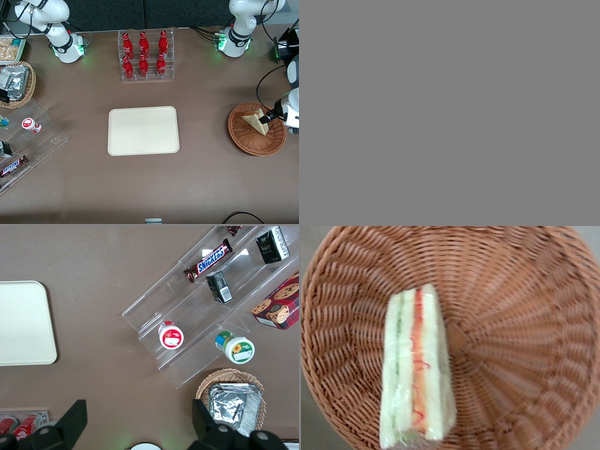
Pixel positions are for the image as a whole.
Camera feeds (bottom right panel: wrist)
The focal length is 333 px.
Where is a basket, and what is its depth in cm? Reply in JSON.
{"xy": [555, 305], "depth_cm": 32.3}
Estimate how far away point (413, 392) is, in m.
0.268
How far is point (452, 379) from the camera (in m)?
0.354
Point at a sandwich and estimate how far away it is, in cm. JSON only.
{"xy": [416, 371], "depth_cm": 27.5}
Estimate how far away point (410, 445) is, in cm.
25.7
